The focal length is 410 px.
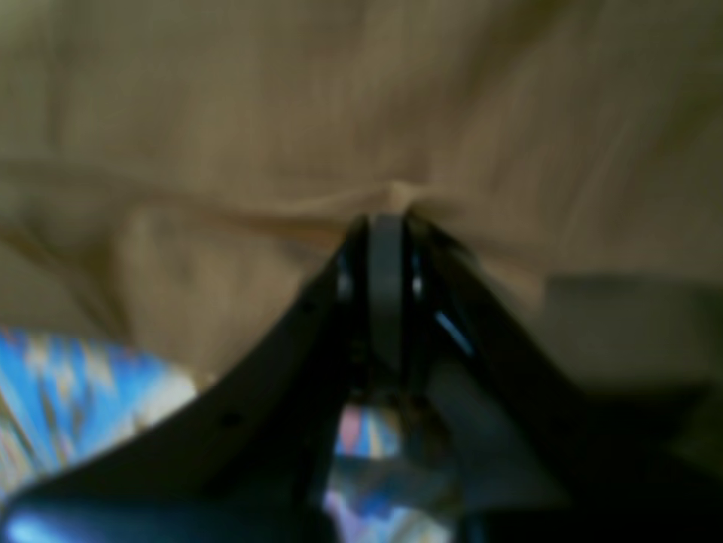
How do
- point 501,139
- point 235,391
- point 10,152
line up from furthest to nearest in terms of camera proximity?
point 10,152, point 501,139, point 235,391

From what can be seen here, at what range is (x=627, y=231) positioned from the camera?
112 mm

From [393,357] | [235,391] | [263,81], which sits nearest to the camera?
[235,391]

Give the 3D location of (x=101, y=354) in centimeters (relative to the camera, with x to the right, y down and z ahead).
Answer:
(-10.5, 3.3, 17.6)

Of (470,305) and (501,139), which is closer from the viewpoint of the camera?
(470,305)

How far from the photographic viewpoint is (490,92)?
4.63 inches

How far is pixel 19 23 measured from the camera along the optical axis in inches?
6.49

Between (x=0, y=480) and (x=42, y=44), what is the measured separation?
0.609 feet

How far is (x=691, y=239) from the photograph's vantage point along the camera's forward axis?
0.361 ft

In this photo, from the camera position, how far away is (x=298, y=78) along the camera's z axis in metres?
0.136

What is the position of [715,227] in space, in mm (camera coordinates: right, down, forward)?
(103, -13, 112)

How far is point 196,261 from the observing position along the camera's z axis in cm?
15.2

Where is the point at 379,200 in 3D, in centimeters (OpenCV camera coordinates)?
(0.6, -2.2, 13.1)

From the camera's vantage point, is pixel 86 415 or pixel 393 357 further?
pixel 86 415

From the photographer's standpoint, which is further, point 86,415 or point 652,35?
point 86,415

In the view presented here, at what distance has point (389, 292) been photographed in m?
0.091

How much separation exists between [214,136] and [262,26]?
0.041 m

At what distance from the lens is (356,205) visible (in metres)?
0.133

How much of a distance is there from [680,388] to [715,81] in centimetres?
8.7

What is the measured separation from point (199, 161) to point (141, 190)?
1.01 inches

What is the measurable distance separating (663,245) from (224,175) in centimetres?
14.0

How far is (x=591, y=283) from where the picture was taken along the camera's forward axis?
0.380ft

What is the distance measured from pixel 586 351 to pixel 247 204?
0.388ft
